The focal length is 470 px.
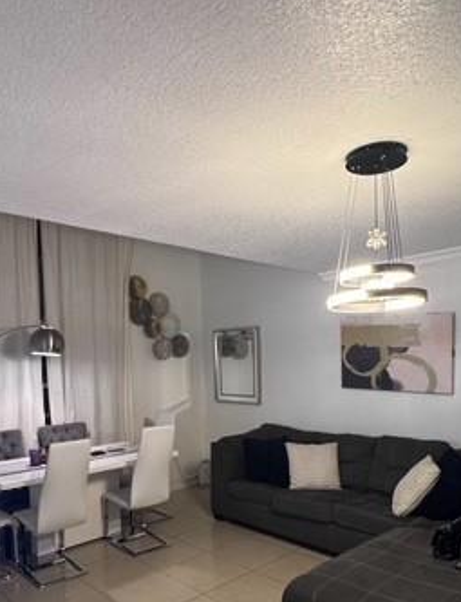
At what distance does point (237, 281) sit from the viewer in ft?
18.0

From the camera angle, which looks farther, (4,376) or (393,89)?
(4,376)

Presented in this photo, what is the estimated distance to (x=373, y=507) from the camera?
11.1ft

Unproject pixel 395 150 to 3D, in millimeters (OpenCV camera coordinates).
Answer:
(653, -576, 2072)

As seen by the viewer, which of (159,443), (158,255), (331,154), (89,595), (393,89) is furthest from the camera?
(158,255)

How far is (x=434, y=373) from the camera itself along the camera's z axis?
3.89 metres

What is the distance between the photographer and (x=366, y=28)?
1382mm

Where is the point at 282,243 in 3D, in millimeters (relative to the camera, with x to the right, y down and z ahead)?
(363, -377, 3532)

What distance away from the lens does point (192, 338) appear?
5784 mm

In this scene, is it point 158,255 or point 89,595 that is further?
point 158,255

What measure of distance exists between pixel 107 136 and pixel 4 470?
2792 millimetres

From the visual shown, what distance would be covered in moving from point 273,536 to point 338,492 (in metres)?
0.68

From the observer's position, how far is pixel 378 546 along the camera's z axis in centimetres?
246

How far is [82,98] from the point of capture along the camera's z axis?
1617 mm

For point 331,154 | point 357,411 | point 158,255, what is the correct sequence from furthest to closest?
point 158,255
point 357,411
point 331,154

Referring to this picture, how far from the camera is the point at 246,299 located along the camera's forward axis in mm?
5377

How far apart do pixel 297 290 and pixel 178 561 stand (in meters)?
2.83

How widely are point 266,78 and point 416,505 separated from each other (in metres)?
2.78

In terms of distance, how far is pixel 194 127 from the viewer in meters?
1.85

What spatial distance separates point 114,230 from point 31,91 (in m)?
1.53

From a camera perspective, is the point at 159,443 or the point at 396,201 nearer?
the point at 396,201

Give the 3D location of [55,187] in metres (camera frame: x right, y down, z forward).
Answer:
(-0.85, -0.52, 2.35)

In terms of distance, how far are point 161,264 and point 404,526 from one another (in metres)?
3.75
